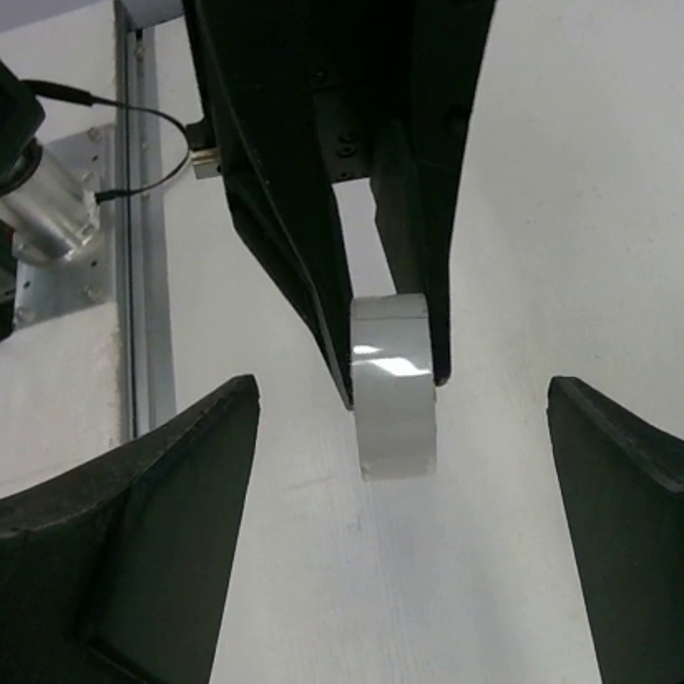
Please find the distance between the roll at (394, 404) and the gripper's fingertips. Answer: 0.007 m.
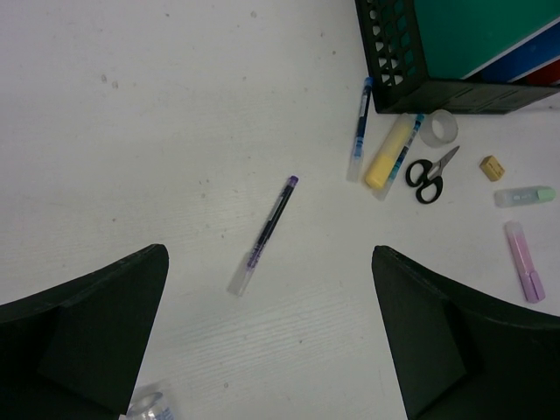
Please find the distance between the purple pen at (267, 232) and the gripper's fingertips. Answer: 0.207 m.
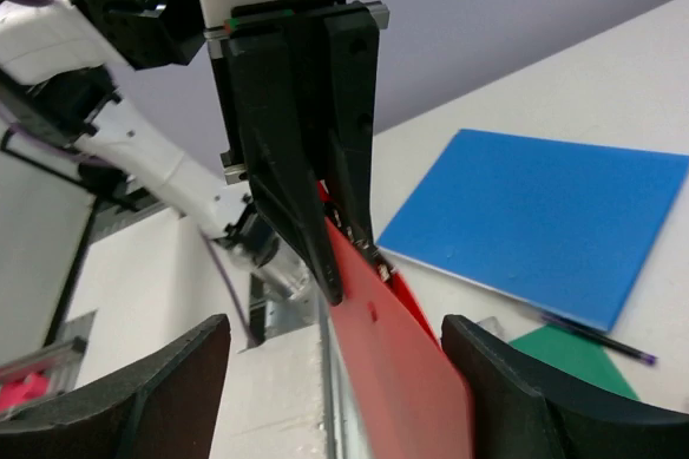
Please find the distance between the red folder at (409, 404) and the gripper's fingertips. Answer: 0.054 m.
